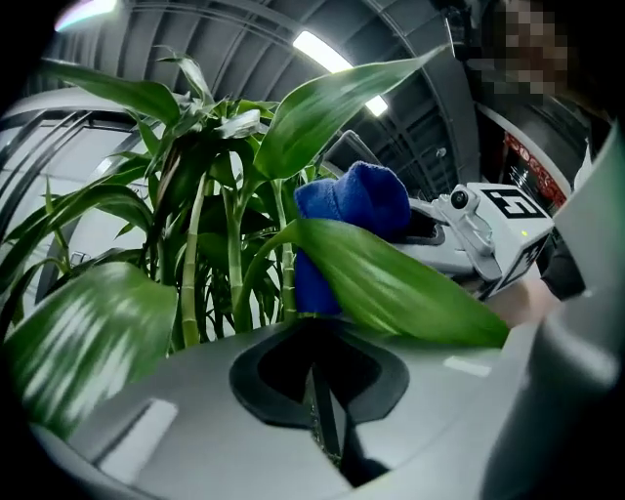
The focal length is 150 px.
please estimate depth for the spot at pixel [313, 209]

10.2 cm

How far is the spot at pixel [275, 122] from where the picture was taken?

10.4 cm

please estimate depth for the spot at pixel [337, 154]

201.3 cm

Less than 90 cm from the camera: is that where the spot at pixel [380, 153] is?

no

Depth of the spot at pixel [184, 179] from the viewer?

9.8 cm

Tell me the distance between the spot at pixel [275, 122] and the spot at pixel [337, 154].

234.2 cm

